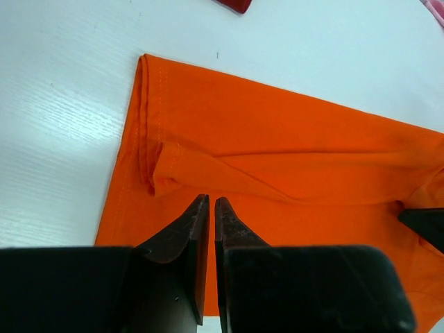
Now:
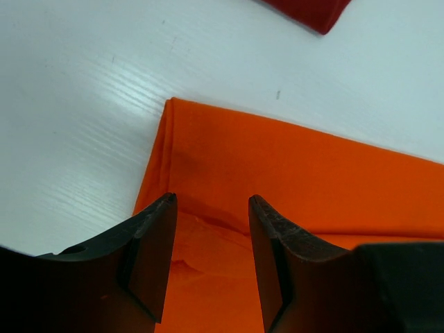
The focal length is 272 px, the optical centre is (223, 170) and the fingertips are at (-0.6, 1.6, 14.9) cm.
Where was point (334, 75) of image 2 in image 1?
[252, 41]
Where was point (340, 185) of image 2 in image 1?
[268, 118]
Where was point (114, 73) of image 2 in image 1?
[96, 36]
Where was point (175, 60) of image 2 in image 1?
[142, 28]
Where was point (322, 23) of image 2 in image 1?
[241, 6]
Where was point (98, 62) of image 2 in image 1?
[83, 28]
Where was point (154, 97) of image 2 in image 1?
[129, 54]
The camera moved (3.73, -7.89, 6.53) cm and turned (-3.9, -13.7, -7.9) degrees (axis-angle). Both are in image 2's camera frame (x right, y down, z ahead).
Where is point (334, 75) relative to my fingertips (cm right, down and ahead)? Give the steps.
Match in image 1: (252, 41)
Lens distortion: small
Without the rotation = (252, 41) rotated by (3.9, 13.7, 7.9) degrees = (344, 18)
Shift in y = 18 − 75 = -57 px
Pixels from centre = 18 − 170 = -152 px
Depth = (focal length × move down − pixels from centre × move ahead) ÷ shift = (272 × (-7.89) − (-152) × 6.53) ÷ (-57) = (-2146.08 − (-992.56)) ÷ (-57) = -1153.52 ÷ (-57) = 20.2 cm
Right of the camera = (x − centre x) × depth ÷ focal length = (334 − 223) × 20.2 ÷ 272 = 8.2 cm
Down from the camera = (y − centre y) × depth ÷ focal length = (75 − 170) × 20.2 ÷ 272 = -7.1 cm
From the fingertips = (right, down, depth) − fingertips = (8.2, -7.1, 20.2) − (-0.6, 1.6, 14.9) = (8.8, -8.7, 5.3) cm
Would closing now pinch that exact spot? no
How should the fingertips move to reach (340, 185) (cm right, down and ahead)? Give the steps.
Match in image 1: (268, 118)
Lens distortion: small
Without the rotation = (268, 118) rotated by (3.9, 13.7, 7.9) degrees = (349, 106)
Shift in y = 106 − 185 = -79 px
Pixels from centre = 106 − 170 = -64 px
Depth = (focal length × move down − pixels from centre × move ahead) ÷ shift = (272 × (-7.89) − (-64) × 6.53) ÷ (-79) = (-2146.08 − (-417.92)) ÷ (-79) = -1728.16 ÷ (-79) = 21.9 cm
Right of the camera = (x − centre x) × depth ÷ focal length = (340 − 223) × 21.9 ÷ 272 = 9.4 cm
Down from the camera = (y − centre y) × depth ÷ focal length = (185 − 170) × 21.9 ÷ 272 = 1.2 cm
From the fingertips = (right, down, depth) − fingertips = (9.4, 1.2, 21.9) − (-0.6, 1.6, 14.9) = (10.0, -0.4, 7.0) cm
Would closing now pinch that exact spot? no
